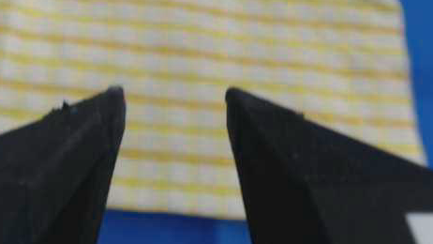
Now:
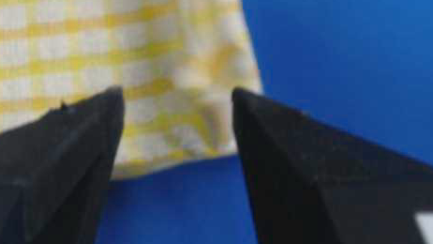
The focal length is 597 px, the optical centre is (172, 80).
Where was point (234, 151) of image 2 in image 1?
hidden
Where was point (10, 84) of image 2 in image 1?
[177, 144]
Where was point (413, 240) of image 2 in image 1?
on the gripper
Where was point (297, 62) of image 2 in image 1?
hidden
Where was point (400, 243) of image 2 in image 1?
on the gripper
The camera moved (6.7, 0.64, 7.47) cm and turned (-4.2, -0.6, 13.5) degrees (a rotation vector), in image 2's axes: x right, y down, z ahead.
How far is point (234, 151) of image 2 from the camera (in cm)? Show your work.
Match in image 1: hidden, so can't triangulate
Depth ≈ 20.5 cm
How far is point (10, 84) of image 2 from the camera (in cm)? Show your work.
Match in image 1: (177, 144)
Lens distortion: small
With the camera's turn undone = (177, 144) rotated by (4.2, 0.6, -13.5) degrees = (193, 97)
Disparity in x = 193 - 10 = 183 px
Pixels from centre = 193 - 172 = 21 px
Depth = (focal length · move right - pixels from centre · move ahead) / disparity = (597 · 6.7 - 21 · 7.47) / 183 = (3999.9 - 156.87) / 183 = 3843.03 / 183 = 21.0 cm
